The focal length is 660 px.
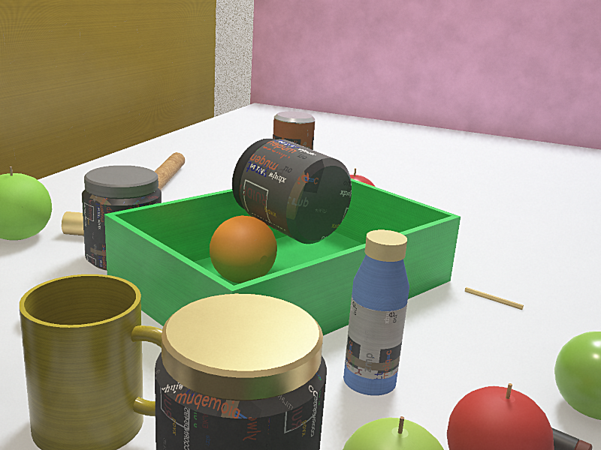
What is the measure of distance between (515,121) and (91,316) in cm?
117.8

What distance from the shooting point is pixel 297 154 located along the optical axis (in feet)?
2.098

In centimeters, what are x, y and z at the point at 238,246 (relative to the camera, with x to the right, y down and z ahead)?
(-6.0, 2.1, 63.2)

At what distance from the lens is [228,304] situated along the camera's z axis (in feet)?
1.080

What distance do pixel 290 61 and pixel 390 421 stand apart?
128.4 centimetres

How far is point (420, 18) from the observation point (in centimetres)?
143.0

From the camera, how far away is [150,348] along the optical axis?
551 millimetres

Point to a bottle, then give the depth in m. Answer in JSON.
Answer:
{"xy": [377, 315], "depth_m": 0.484}

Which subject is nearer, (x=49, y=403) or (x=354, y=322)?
(x=49, y=403)

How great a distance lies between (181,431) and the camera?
0.288m

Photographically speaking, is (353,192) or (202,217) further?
(353,192)

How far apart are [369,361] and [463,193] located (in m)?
0.582

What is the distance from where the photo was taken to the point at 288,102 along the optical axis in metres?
1.598

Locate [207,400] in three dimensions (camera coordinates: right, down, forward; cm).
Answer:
(-4.0, 7.5, 28.1)

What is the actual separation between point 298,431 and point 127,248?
0.359 m

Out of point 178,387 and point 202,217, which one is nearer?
point 178,387

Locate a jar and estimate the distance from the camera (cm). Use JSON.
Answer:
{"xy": [240, 376], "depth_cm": 27.4}

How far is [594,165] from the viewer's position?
1.253 meters

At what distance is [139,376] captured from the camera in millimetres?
440
